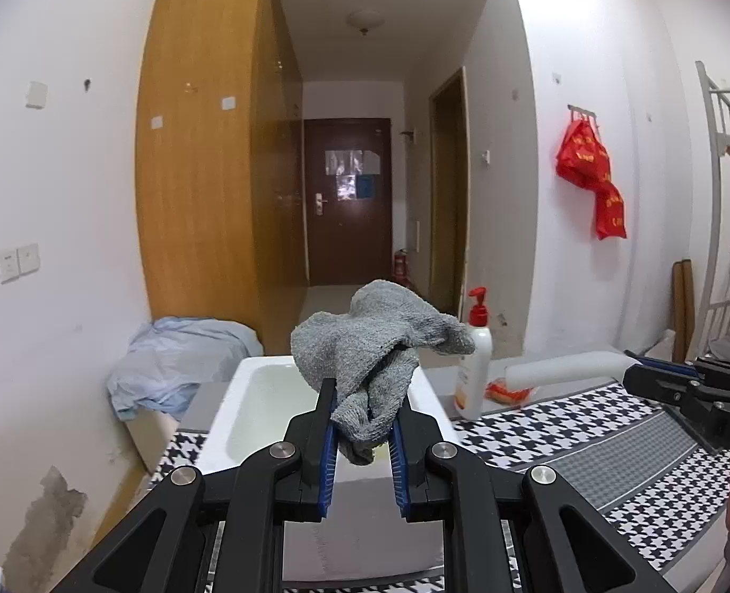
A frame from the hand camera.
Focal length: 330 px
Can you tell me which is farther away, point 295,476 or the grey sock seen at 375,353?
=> the grey sock seen at 375,353
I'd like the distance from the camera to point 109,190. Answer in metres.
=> 0.985 m
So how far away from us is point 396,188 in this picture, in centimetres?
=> 376.4 cm
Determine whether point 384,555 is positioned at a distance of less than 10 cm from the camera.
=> no
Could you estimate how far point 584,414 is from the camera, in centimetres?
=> 42.3 cm
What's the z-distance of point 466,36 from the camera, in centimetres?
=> 163.4 cm
